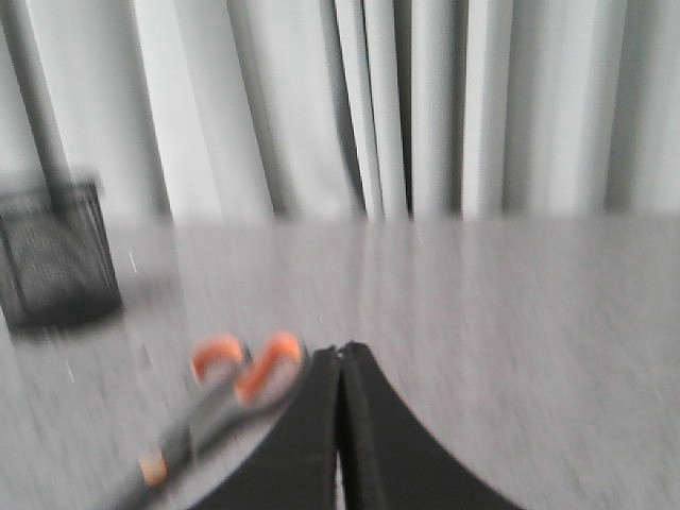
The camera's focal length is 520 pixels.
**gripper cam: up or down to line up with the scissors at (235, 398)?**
down

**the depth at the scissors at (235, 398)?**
28.3 cm

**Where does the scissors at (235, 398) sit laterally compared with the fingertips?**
5.8 cm to the left

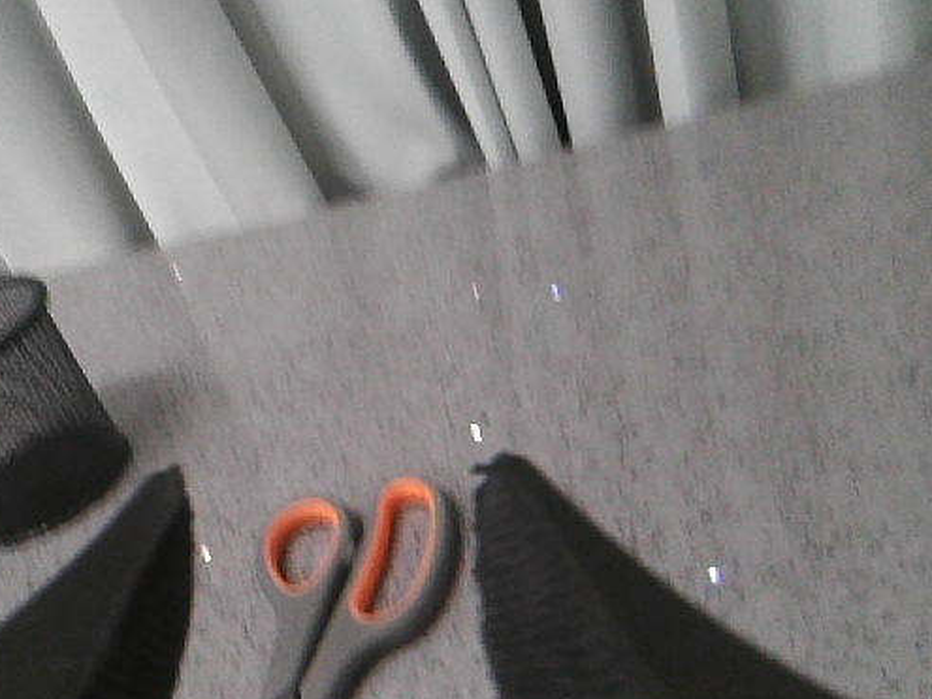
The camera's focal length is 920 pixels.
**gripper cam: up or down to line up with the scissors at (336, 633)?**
down

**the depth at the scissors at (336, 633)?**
30.6 cm

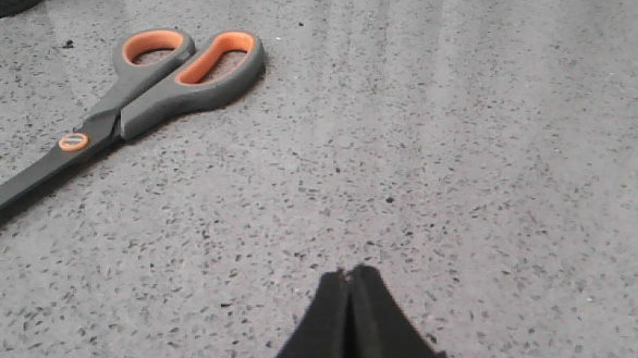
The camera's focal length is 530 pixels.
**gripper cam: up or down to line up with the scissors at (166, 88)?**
up

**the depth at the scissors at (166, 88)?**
24.7 cm

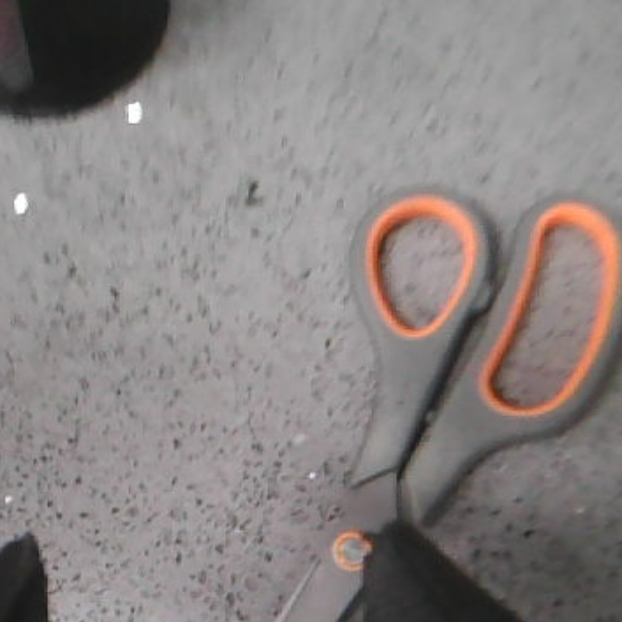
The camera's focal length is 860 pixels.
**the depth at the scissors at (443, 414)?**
23.7 cm

